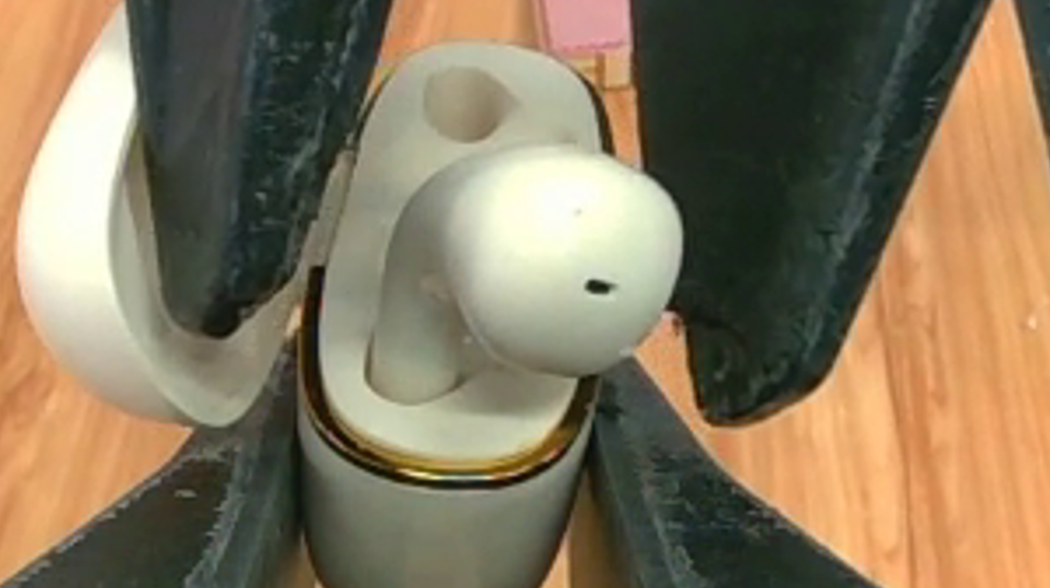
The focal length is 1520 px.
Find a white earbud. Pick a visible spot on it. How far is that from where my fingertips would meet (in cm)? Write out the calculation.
Where the fingertips would meet: pixel (450, 370), depth ~ 14.9 cm
White earbud: pixel (533, 250), depth ~ 9.2 cm
Forward = object depth - fingertip depth = 9.2 - 14.9 = -5.7 cm
Right of the fingertips ~ 0.6 cm
Down from the fingertips ~ -1.4 cm
Straight-line distance = sqrt(forward**2 + right**2 + down**2) = sqrt((-5.7)**2 + 0.6**2 + (-1.4)**2) = 5.9 cm
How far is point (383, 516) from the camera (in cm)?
10.9
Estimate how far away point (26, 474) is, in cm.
49.8
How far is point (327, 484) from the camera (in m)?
0.111
